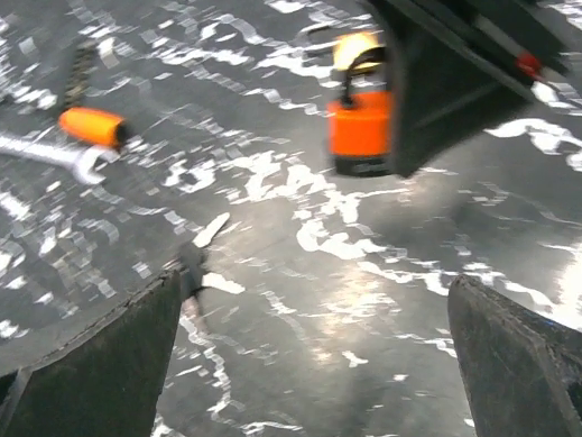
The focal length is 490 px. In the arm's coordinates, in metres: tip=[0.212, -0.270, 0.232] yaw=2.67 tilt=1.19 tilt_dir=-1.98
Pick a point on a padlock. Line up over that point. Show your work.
Padlock: at (361, 119)
Spot straight below the gripper: (364, 339)
Offset right in the image ≈ 0.013 m
Offset up in the image ≈ 0.092 m
Image right, in the arm's axes = (cos(yaw), sin(yaw)) = (cos(2.67), sin(2.67)) = (-0.891, 0.454)
Image up, in the arm's axes = (-sin(yaw), cos(yaw)) = (-0.454, -0.891)
Move = offset right × image right + offset up × image up = 0.013 × (-0.891, 0.454) + 0.092 × (-0.454, -0.891) = (-0.053, -0.076) m
Target = tip + move = (0.212, -0.270) + (-0.053, -0.076) = (0.159, -0.346) m
Length of the move = √((-0.053)² + (-0.076)²) = 0.093 m
Lined up before the move (within 0.02 m)? 0.093 ≥ 0.02, so no
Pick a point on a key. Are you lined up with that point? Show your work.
Key: at (192, 264)
Spot straight below the gripper: (364, 339)
Offset right in the image ≈ -0.137 m
Offset up in the image ≈ 0.060 m
Image right, in the arm's axes = (cos(yaw), sin(yaw)) = (cos(2.67), sin(2.67)) = (-0.891, 0.454)
Image up, in the arm's axes = (-sin(yaw), cos(yaw)) = (-0.454, -0.891)
Move = offset right × image right + offset up × image up = -0.137 × (-0.891, 0.454) + 0.060 × (-0.454, -0.891) = (0.095, -0.116) m
Target = tip + move = (0.212, -0.270) + (0.095, -0.116) = (0.307, -0.386) m
Length of the move = √(0.095² + (-0.116)²) = 0.150 m
Lined up (within 0.02 m)? 0.150 ≥ 0.02, so no
